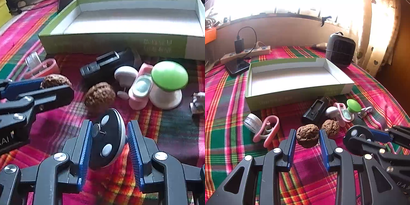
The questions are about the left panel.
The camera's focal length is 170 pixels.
> Give an estimate of the distance between the black disc seen at (108, 142) and the spot at (152, 54). Measure in cm. Digits only.
12.8
> Which one's further back, the black disc seen at (108, 142) or the spot at (63, 165)?
black disc seen at (108, 142)
> Which of the spot at (150, 11) or the spot at (152, 54) is the shorter distance from the camera?
spot at (152, 54)
> Could you estimate how far the spot at (124, 69) is from the camera (cm)? Digits only.
16.0
> Quick one: depth of the spot at (76, 134) (cm)? Digits only.
15.4
> What's the range from the camera to the spot at (173, 140) (cm)? Digits only.
12.9
> Say the depth of the spot at (170, 198). Measure in cm. Digits only.
5.4
